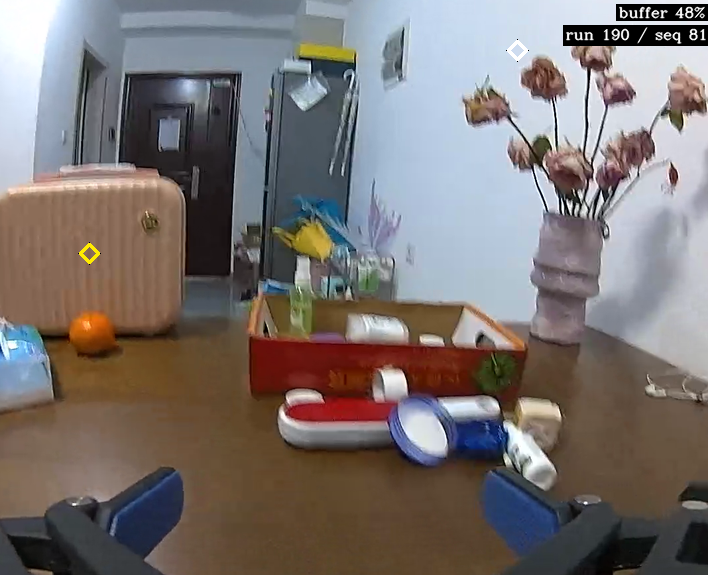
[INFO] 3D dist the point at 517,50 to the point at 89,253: 136.2 cm.
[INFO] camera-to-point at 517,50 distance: 139.0 cm.
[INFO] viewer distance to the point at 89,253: 64.4 cm.
